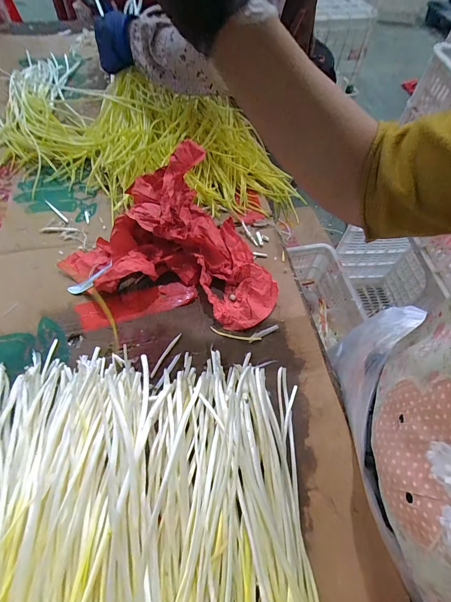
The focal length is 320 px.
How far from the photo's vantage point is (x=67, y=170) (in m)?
0.574

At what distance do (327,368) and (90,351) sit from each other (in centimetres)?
30.7

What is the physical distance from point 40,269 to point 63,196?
0.157m

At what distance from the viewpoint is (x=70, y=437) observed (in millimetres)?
318

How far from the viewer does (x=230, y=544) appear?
0.968 feet

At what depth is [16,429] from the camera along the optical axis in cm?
33.5

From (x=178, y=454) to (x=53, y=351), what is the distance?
0.205 metres

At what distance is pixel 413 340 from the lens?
294 mm

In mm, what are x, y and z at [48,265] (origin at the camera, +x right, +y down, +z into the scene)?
(-266, -53, 473)

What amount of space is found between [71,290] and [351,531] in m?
0.448

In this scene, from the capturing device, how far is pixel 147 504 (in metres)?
0.305

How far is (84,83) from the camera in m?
0.750

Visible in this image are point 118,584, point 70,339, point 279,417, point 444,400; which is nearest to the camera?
point 444,400

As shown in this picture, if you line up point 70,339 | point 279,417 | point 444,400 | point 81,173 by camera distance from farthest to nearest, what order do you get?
1. point 81,173
2. point 70,339
3. point 279,417
4. point 444,400

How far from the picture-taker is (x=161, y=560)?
286mm

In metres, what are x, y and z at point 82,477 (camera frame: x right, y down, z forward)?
(-0.139, 0.171, 0.307)

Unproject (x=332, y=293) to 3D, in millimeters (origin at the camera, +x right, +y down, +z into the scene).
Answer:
(436, -32, 1280)

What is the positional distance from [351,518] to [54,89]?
35.95 inches

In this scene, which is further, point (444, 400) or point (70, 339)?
point (70, 339)

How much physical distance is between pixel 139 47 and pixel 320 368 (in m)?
0.567

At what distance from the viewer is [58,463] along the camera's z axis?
30.7 cm

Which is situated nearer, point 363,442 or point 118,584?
point 118,584

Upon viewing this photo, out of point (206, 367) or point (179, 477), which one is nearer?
point (179, 477)
